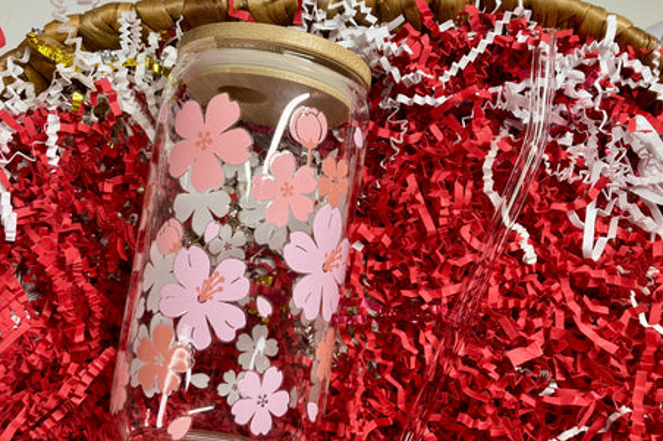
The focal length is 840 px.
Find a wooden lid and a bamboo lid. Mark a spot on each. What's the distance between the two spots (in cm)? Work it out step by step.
Wooden lid: pixel (276, 44), depth ≈ 27.0 cm
Bamboo lid: pixel (273, 72), depth ≈ 27.0 cm
Gap in the image plane ≈ 0.9 cm
Depth gap = 27.0 - 27.0 = 0.0 cm
Total distance = √(gap in the image plane² + depth gap²) = √(0.9² + 0.0²) = 0.9 cm
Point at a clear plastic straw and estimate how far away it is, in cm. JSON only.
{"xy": [470, 287], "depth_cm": 31.0}
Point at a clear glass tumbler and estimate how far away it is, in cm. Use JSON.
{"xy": [239, 255], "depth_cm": 27.8}
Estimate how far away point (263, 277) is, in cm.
28.1
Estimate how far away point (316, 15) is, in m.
0.311
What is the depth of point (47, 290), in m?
0.326
